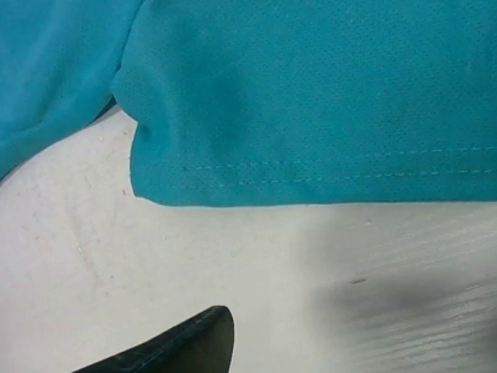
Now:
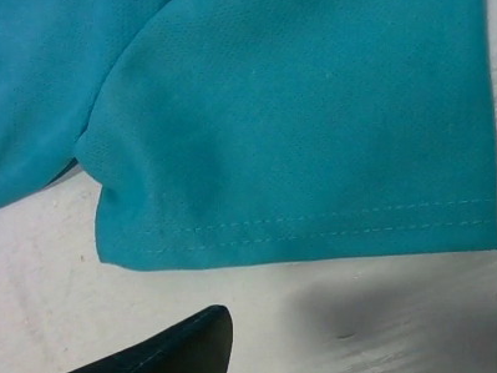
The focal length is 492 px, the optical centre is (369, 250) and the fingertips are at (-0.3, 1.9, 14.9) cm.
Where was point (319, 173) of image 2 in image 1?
[335, 114]
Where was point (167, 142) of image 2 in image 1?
[191, 80]
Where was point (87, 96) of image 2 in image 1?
[122, 33]
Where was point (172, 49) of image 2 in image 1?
out of view
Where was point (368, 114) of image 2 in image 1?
[386, 52]
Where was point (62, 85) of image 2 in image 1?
[102, 21]
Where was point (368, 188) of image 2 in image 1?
[382, 132]
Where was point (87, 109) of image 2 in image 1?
[121, 45]
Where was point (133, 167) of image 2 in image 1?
[161, 104]
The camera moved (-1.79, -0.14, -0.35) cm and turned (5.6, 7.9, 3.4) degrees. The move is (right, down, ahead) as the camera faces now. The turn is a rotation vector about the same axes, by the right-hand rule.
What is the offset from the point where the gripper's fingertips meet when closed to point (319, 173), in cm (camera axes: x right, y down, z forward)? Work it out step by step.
Match in image 1: (335, 114)
Lens distortion: small
Corrected for the turn = (335, 114) rotated by (-5.6, -7.9, -3.4) degrees = (261, 167)
Shift in x = 261 - 319 = -58 px
Pixels from centre = 261 - 369 = -108 px
Depth = (focal length · move right - pixels from centre · move ahead) / shift = (492 · (-1.79) - (-108) · (-0.35)) / (-58) = (-880.68 - 37.8) / (-58) = -918.48 / (-58) = 15.8 cm
Right of the camera = (x - centre x) · depth / focal length = (319 - 369) · 15.8 / 492 = -1.6 cm
Down from the camera = (y - centre y) · depth / focal length = (173 - 250) · 15.8 / 492 = -2.5 cm
Offset = (right, down, depth) - fingertips = (-1.6, -2.5, 15.8) - (-0.3, 1.9, 14.9) = (-1.3, -4.4, 0.9) cm
Between the fingers? no
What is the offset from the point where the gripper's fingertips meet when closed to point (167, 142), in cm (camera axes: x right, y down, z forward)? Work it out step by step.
Match in image 1: (191, 80)
Lens distortion: small
Corrected for the turn = (191, 80) rotated by (-5.6, -7.9, -3.4) degrees = (107, 137)
Shift in x = 107 - 167 = -60 px
Pixels from centre = 107 - 369 = -262 px
Depth = (focal length · move right - pixels from centre · move ahead) / shift = (492 · (-1.79) - (-262) · (-0.35)) / (-60) = (-880.68 - 91.7) / (-60) = -972.38 / (-60) = 16.2 cm
Right of the camera = (x - centre x) · depth / focal length = (167 - 369) · 16.2 / 492 = -6.7 cm
Down from the camera = (y - centre y) · depth / focal length = (142 - 250) · 16.2 / 492 = -3.6 cm
Offset = (right, down, depth) - fingertips = (-6.7, -3.6, 16.2) - (-0.3, 1.9, 14.9) = (-6.4, -5.5, 1.3) cm
Between the fingers? no
